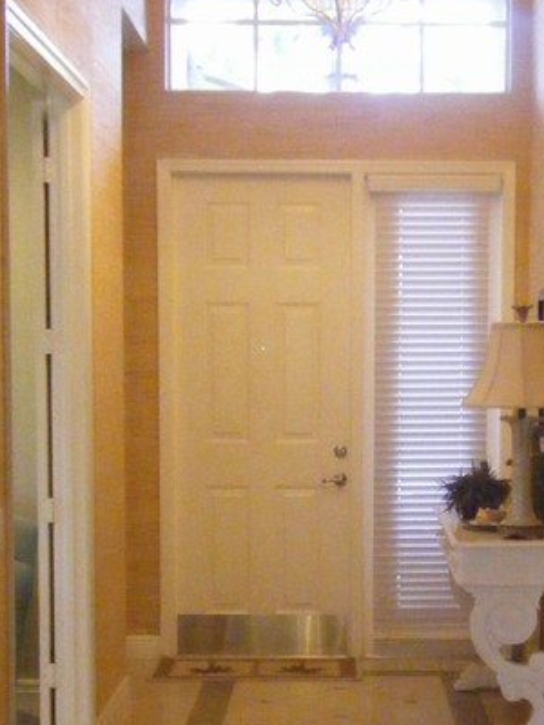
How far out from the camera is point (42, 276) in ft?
18.7

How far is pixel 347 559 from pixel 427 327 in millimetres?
1164

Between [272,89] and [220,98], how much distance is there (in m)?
0.25

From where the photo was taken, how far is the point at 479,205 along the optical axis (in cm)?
765

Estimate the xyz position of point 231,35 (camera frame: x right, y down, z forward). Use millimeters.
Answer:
(-185, -1510, 7678)

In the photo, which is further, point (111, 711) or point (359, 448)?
point (359, 448)

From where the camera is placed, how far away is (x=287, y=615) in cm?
768

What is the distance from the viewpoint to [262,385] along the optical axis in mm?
7678

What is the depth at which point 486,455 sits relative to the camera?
7.57m

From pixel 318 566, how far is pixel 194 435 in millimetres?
855

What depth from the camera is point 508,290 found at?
7.48 meters

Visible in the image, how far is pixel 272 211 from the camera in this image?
7670 millimetres

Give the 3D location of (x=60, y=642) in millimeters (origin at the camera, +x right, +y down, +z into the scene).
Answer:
(-750, 994, 5709)

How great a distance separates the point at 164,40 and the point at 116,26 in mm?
1049

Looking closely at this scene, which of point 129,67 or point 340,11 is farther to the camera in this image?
point 129,67

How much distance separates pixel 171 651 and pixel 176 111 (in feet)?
8.28

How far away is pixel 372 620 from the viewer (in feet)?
24.9

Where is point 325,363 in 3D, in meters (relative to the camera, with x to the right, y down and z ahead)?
(0.25, 0.01, 7.66)

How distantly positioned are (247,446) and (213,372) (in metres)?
0.39

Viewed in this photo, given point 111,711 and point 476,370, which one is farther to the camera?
point 476,370

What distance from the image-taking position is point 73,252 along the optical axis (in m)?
5.68
